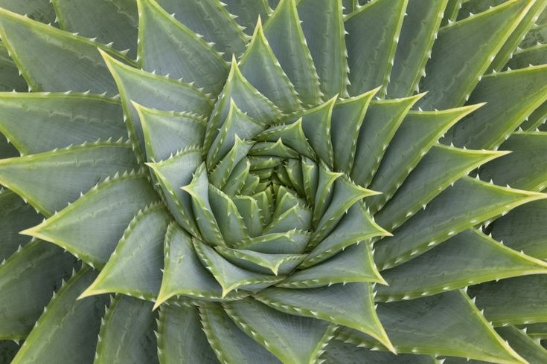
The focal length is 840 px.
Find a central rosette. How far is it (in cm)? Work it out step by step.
Position in the image: (260, 195)
Edges: (146, 154), (381, 232)
Span in the image = √((381 − 146)² + (232 − 154)²) = 248 px
Real span ≈ 23.4 cm
Distance from the camera = focal length × real span / span in the image = 840 × 23.4 / 248 = 79.3 cm
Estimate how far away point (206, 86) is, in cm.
87.1
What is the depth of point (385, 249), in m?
0.83
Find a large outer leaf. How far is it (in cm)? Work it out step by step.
Position in the image: (95, 217)
Edges: (56, 244), (150, 186)
Span in the image = √((150 − 56)² + (244 − 186)²) = 110 px
Real span ≈ 10.2 cm
Distance from the camera = focal length × real span / span in the image = 840 × 10.2 / 110 = 77.9 cm
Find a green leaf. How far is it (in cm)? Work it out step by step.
Position in the image: (330, 305)
Edges: (256, 293), (376, 316)
Span in the image = √((376 − 256)² + (316 − 293)²) = 122 px
Real span ≈ 11.1 cm
Distance from the camera = focal length × real span / span in the image = 840 × 11.1 / 122 = 76.4 cm
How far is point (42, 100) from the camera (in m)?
0.80
